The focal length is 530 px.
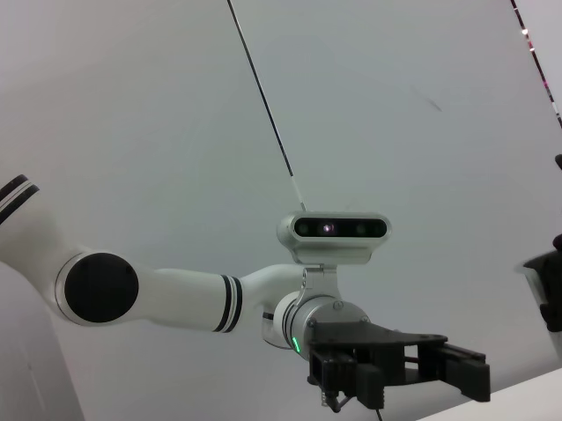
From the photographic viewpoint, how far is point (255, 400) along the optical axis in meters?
0.774

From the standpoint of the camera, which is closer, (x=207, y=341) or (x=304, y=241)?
(x=304, y=241)

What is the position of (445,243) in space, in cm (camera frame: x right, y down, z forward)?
(23.9, 4.8, 77.6)

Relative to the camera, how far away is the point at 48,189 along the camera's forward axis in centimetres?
77.5

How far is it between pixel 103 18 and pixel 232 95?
216 mm

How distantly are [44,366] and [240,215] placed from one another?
0.359 metres

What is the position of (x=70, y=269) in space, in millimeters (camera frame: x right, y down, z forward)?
(-185, 52, 477)

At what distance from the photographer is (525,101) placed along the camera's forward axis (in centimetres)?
77.5

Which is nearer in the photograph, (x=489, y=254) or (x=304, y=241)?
(x=304, y=241)

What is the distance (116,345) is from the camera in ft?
2.529

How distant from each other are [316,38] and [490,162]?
1.016 feet

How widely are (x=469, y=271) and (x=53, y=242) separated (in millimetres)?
562

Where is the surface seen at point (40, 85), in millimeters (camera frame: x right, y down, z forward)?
(-347, -180, 780)

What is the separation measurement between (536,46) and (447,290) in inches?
14.53

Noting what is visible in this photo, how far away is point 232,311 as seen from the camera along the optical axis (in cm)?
53.2

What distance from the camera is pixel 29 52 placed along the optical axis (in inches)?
30.75

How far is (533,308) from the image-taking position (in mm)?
774

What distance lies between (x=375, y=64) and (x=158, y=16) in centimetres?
32.3

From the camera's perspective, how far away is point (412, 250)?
30.56 inches

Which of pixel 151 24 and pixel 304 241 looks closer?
pixel 304 241

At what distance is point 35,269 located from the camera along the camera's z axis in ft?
1.571
